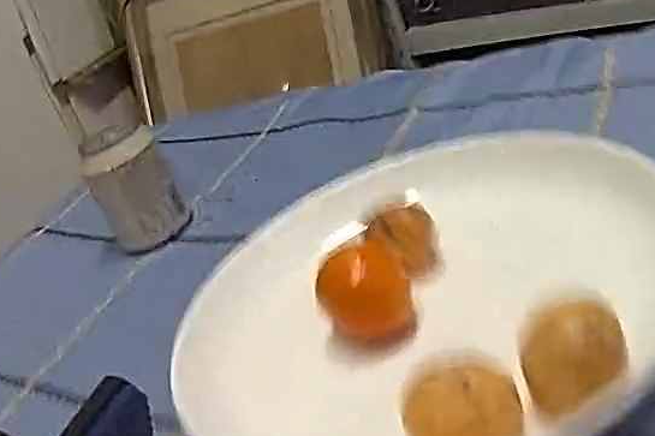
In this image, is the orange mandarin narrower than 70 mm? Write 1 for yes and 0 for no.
1
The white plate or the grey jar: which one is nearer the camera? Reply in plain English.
The white plate is closest.
